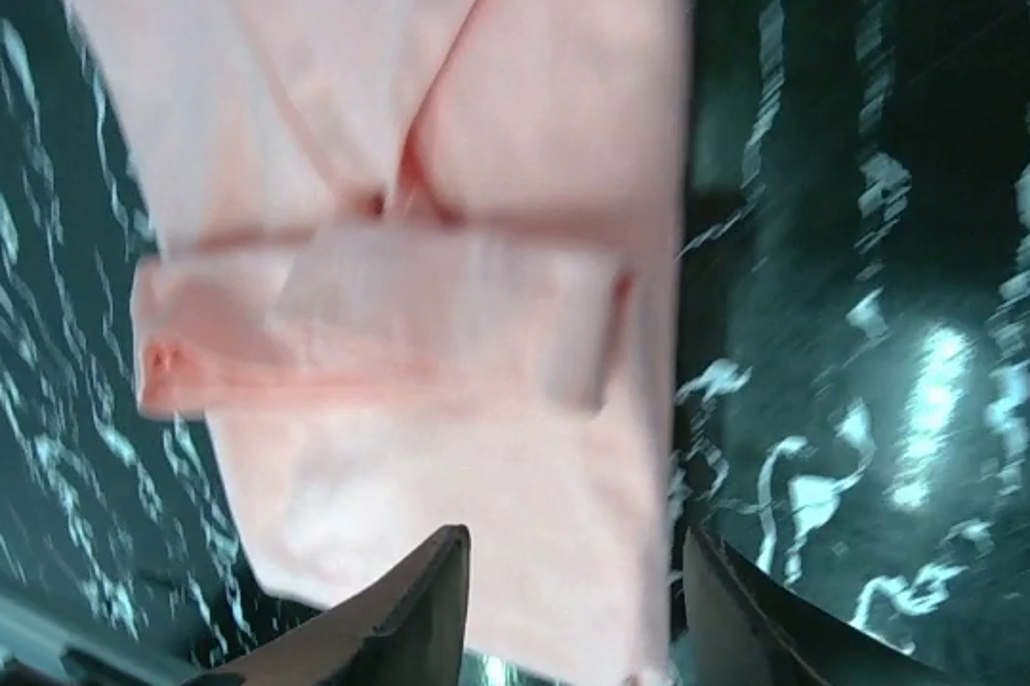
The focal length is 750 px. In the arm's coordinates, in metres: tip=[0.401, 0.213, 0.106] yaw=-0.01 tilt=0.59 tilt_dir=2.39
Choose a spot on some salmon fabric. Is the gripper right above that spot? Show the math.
Salmon fabric: pixel (412, 178)
Spot straight below the gripper: (716, 373)
Gap right in the picture: about -0.094 m
Gap up in the picture: about 0.053 m
Picture right, in the arm's axes = (cos(yaw), sin(yaw)) = (cos(-0.01), sin(-0.01)) = (1.000, -0.010)
Picture up, in the arm's axes = (-sin(yaw), cos(yaw)) = (0.010, 1.000)
Move = gap right * picture right + gap up * picture up = -0.094 * (1.000, -0.010) + 0.053 * (0.010, 1.000) = (-0.093, 0.054) m
Target = tip + move = (0.401, 0.213) + (-0.093, 0.054) = (0.308, 0.267) m
Length of the move = sqrt((-0.093)^2 + 0.054^2) = 0.108 m
Lined up (within 0.02 m)? 0.108 >= 0.02, so no
